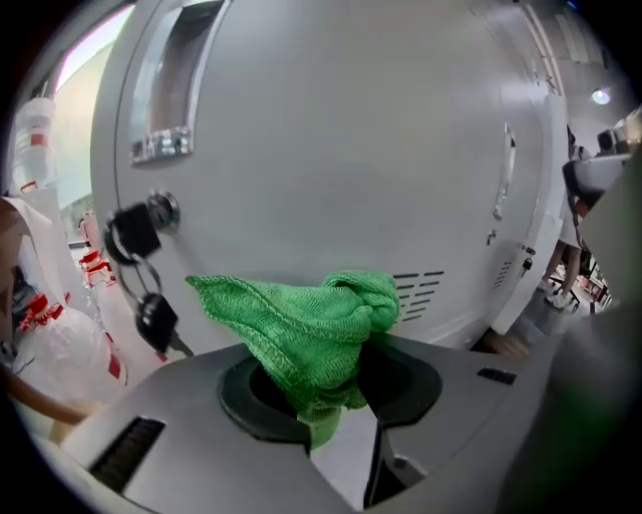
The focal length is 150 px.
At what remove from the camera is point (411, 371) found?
0.162 feet

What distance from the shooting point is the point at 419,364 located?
52mm
